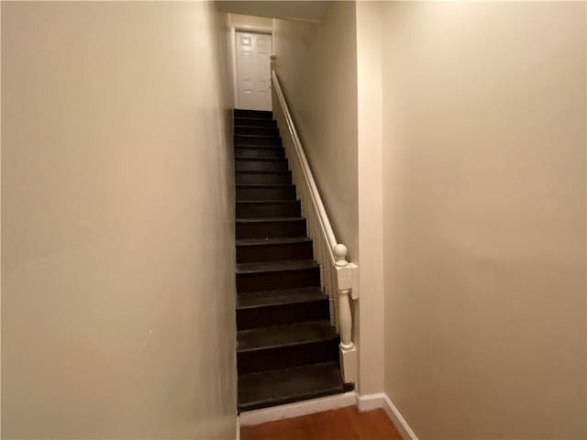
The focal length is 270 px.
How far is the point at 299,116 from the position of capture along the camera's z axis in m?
2.81

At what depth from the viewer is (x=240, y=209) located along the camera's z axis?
2.59 meters

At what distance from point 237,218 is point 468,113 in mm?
1988

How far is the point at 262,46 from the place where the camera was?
462 centimetres

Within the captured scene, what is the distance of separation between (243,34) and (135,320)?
5.34m

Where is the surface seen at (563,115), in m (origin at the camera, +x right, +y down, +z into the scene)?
(0.66, -0.25, 0.65)

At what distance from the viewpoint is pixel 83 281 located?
22 centimetres

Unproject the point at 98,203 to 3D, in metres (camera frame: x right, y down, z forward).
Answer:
(-0.18, -0.02, 0.24)

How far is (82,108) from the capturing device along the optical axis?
0.73 feet

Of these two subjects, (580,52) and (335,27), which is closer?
(580,52)

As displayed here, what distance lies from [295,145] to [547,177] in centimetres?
206

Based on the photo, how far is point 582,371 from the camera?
0.64 m

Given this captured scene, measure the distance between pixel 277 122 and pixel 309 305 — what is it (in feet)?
9.70

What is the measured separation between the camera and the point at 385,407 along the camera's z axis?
1569 mm

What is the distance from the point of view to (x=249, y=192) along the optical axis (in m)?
2.79

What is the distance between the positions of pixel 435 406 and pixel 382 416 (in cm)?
48

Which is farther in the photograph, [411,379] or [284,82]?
[284,82]

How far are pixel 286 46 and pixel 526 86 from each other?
3.02 meters

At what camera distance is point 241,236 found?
2.41 meters

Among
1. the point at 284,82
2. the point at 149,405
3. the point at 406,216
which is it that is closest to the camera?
the point at 149,405

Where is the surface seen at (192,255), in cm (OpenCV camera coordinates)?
(-23, 8, 59)

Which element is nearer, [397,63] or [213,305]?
[213,305]

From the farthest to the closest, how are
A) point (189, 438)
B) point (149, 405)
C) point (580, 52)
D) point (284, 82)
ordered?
1. point (284, 82)
2. point (580, 52)
3. point (189, 438)
4. point (149, 405)
